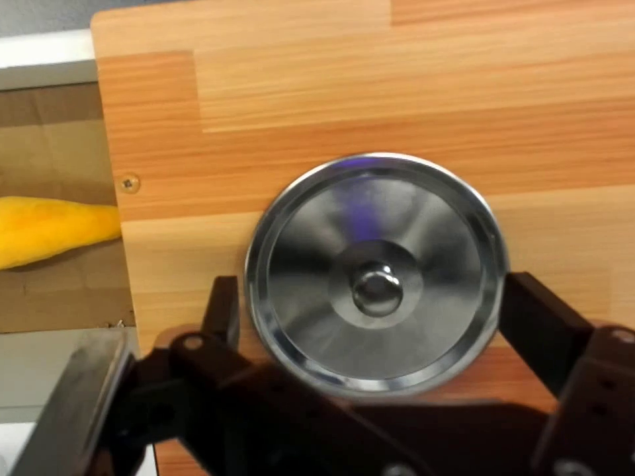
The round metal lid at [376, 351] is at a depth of 19.4 centimetres.
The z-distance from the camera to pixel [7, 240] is 25.0 centimetres.
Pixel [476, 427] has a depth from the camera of 9.1 centimetres.
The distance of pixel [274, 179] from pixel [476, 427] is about 11.6 centimetres.
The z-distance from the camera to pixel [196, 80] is 17.4 centimetres.
